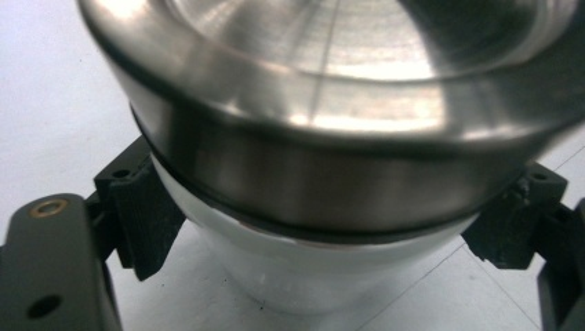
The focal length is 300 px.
Pick the farther one: the surface at <69, 142> or the surface at <225, 271>. -> surface at <69, 142>
How far from the surface at <140, 166> is the surface at <152, 243>? Answer in centimetres. No need to be exact. Number only. -> 2
Looking at this photo, what's the depth of the surface at <66, 185>? Answer in centimetres. No need to be exact. Number only. -> 14
The surface at <513, 259> is how far from the camera? Answer in centimetres. No need to be exact. Number only. -> 8
please estimate depth for the surface at <152, 243>
Answer in centimetres. No need to be exact. Number only. -> 8
Figure out whether the surface at <140, 166> or the surface at <523, 309> is nearer the camera. -> surface at <140, 166>
